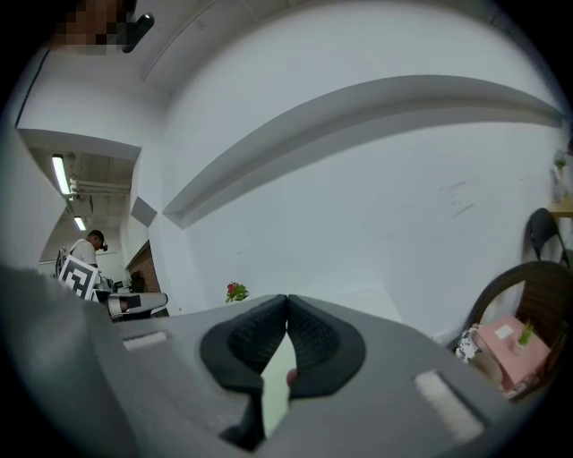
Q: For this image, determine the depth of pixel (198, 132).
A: 0.618 meters
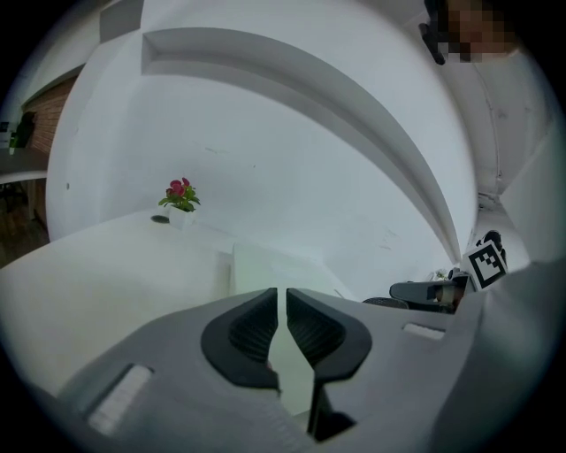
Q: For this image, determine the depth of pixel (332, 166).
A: 0.549 meters
